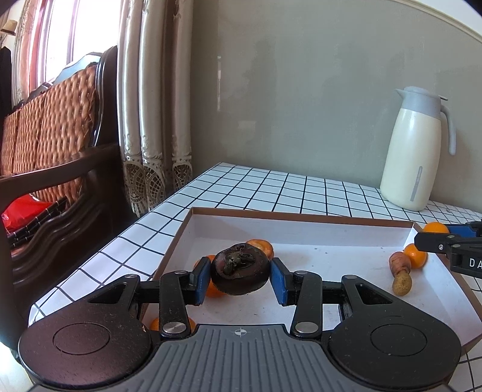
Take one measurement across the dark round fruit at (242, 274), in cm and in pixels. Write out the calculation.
Physical span ~ 3.0 cm
Endpoints: (228, 248), (251, 291)
Span in the image = sqrt((251 - 228)**2 + (291 - 248)**2) = 49 px
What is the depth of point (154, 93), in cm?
48.6
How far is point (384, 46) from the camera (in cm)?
37.4
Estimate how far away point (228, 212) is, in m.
0.287
